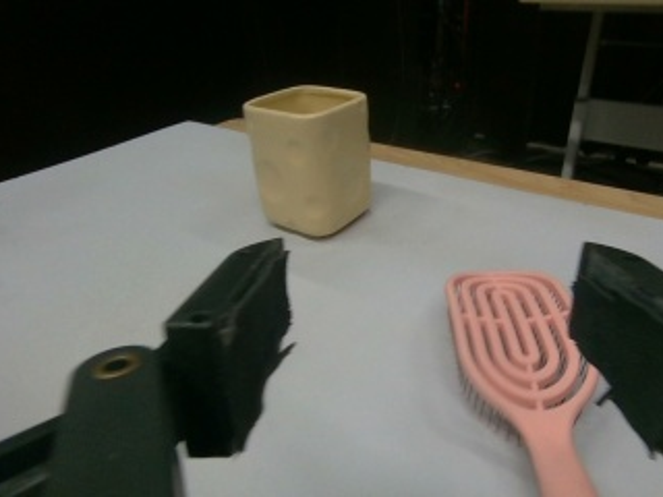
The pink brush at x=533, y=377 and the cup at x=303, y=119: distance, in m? ~0.236 m
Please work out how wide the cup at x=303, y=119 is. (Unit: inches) ~3.8 in
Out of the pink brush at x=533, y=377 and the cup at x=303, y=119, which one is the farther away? the cup
